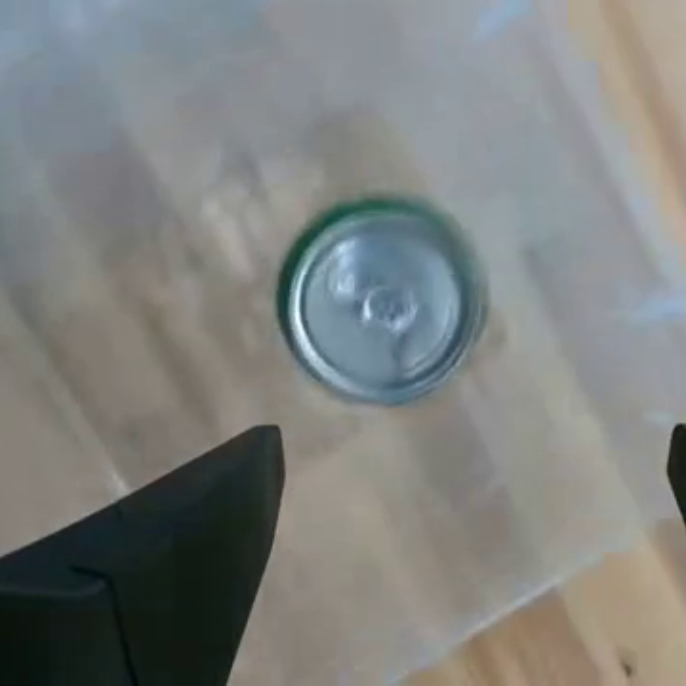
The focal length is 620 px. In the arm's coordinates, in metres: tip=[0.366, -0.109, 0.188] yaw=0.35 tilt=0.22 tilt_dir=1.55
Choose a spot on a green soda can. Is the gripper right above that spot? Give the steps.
Green soda can: pixel (380, 303)
Where the gripper would land: (442, 370)
Offset right in the picture: about -0.018 m
Offset up in the picture: about 0.020 m
Picture right, in the arm's axes = (cos(yaw), sin(yaw)) = (cos(0.35), sin(0.35)) = (0.939, 0.343)
Picture up, in the arm's axes = (-sin(yaw), cos(yaw)) = (-0.343, 0.939)
Move = offset right * picture right + offset up * picture up = -0.018 * (0.939, 0.343) + 0.020 * (-0.343, 0.939) = (-0.024, 0.013) m
New position = tip + move = (0.366, -0.109) + (-0.024, 0.013) = (0.342, -0.096) m
Length of the move = sqrt((-0.024)^2 + 0.013^2) = 0.027 m
Lined up (within 0.02 m)? 0.027 >= 0.02, so no
